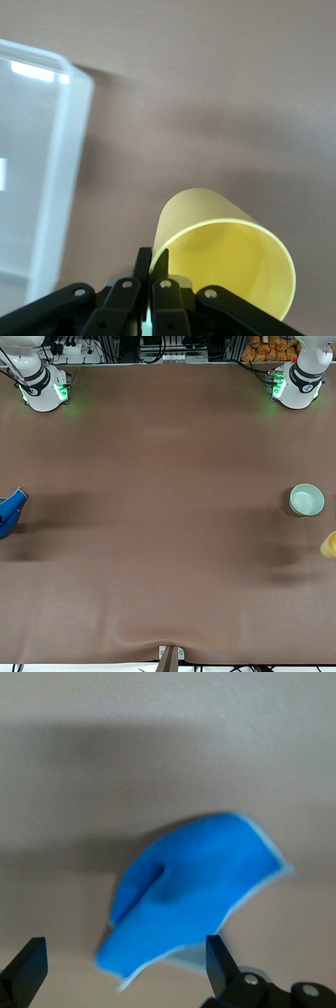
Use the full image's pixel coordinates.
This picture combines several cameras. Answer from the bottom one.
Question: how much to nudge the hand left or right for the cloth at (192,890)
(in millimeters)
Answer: From here, 52 millimeters to the right.

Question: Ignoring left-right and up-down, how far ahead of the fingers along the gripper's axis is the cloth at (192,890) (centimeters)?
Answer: Approx. 6.7 centimeters.

